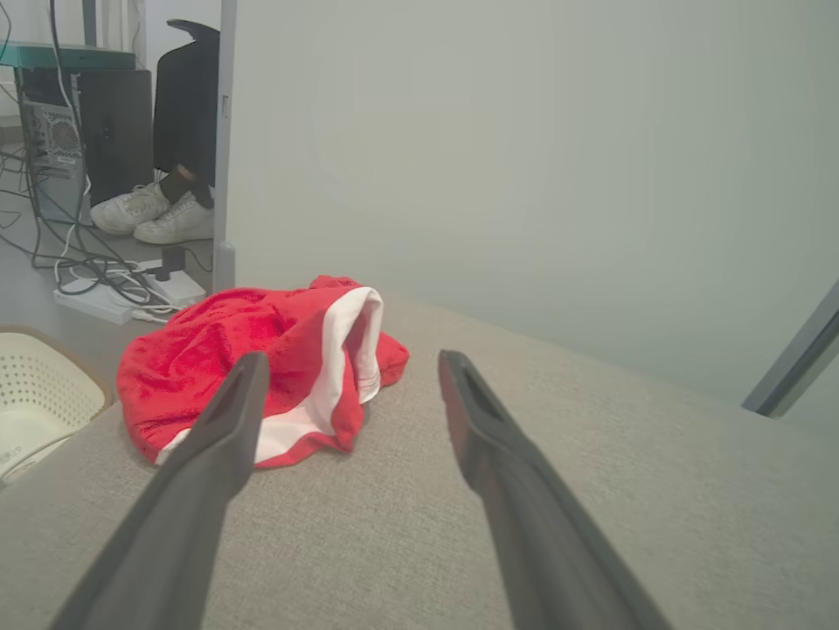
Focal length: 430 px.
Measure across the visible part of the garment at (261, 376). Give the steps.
Real span ≈ 19.6 cm
Edges: (121, 398), (408, 355)
Span in the image = √((408 - 121)² + (398 - 355)²) = 290 px
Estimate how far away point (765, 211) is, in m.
0.546
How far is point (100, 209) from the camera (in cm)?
127.8
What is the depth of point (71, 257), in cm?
121.3
